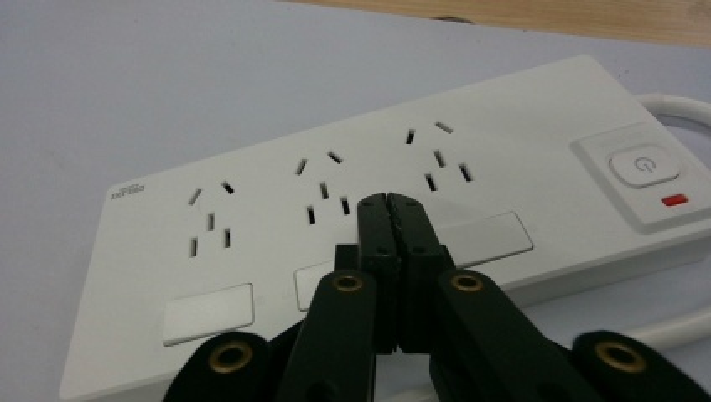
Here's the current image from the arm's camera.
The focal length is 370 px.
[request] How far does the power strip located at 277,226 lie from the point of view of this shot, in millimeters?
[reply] 129 millimeters or so.
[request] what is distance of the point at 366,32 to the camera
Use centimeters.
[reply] Roughly 22.9 centimeters from the viewpoint.
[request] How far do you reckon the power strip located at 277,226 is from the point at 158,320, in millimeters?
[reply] I'd say 48 millimeters.
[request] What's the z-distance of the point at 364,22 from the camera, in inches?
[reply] 9.3 inches from the camera.
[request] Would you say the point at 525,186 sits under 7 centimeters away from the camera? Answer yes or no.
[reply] no
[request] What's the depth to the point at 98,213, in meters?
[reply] It's about 0.182 meters away.
